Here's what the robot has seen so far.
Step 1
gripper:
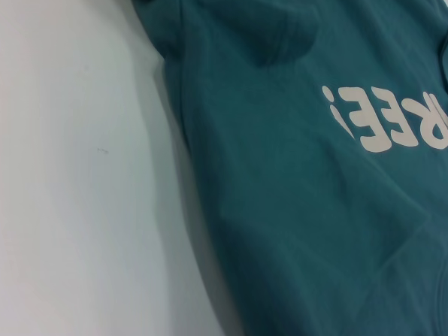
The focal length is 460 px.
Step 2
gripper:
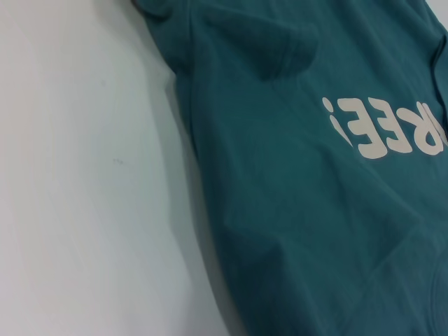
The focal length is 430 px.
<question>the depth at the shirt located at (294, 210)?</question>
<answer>24.6 cm</answer>
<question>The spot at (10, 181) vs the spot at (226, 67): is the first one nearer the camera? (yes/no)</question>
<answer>yes</answer>
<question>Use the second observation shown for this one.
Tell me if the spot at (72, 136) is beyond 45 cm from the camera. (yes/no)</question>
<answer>no</answer>
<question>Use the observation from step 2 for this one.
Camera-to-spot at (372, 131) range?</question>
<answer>34.3 cm</answer>
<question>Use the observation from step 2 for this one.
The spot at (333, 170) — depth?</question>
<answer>27.6 cm</answer>
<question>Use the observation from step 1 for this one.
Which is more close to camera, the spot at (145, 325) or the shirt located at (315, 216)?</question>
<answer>the spot at (145, 325)</answer>
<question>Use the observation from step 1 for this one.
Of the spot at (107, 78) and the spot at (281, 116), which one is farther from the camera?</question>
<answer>the spot at (281, 116)</answer>
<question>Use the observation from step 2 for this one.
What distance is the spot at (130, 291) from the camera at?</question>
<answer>18.7 cm</answer>
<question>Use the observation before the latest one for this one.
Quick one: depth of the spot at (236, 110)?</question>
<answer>26.2 cm</answer>
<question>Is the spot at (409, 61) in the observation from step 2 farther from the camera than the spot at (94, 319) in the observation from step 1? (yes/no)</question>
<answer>yes</answer>
